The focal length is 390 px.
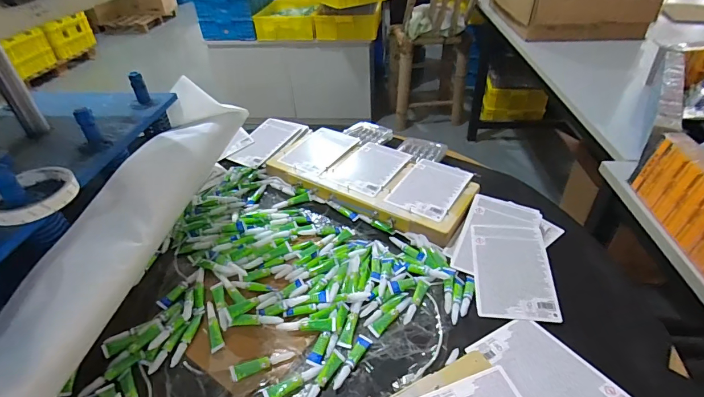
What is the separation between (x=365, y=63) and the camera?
2414mm

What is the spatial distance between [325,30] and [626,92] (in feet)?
5.392

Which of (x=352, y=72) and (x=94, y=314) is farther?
(x=352, y=72)

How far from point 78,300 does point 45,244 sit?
8.5 cm

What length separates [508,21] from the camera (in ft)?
5.778

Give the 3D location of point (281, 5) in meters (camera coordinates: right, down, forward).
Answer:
(-0.471, -1.277, 2.566)

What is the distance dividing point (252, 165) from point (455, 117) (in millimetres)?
2030

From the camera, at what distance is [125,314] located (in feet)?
1.881

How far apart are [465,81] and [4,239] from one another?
247.0 centimetres

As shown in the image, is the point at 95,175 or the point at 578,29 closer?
the point at 95,175

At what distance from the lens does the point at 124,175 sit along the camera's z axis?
517 millimetres

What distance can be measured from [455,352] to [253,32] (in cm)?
235.6

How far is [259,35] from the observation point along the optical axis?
2405mm

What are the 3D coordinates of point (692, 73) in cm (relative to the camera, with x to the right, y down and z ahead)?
(99.3, -36.4, 112.5)

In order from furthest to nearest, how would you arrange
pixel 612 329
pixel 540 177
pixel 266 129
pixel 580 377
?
pixel 540 177 > pixel 266 129 > pixel 612 329 > pixel 580 377

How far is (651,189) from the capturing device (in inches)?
28.53

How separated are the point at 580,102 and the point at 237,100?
6.870ft

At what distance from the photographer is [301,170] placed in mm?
819

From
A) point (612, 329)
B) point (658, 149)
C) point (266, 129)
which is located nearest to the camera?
point (612, 329)

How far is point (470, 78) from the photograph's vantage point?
7.948 feet

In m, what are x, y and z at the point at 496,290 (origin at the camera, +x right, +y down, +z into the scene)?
(0.222, 0.142, 0.595)

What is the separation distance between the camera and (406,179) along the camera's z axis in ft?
2.517

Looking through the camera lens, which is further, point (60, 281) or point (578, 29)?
point (578, 29)
